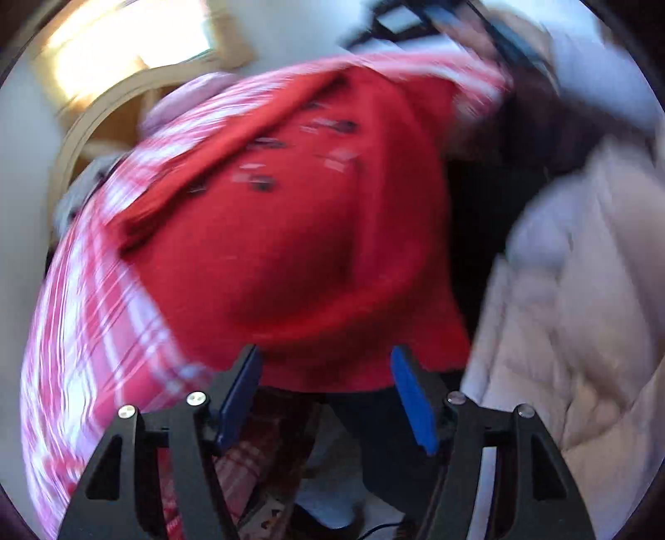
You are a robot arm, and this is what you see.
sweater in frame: YES
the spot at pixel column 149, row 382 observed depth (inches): 4.8
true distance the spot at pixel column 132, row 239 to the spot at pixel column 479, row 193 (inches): 15.5
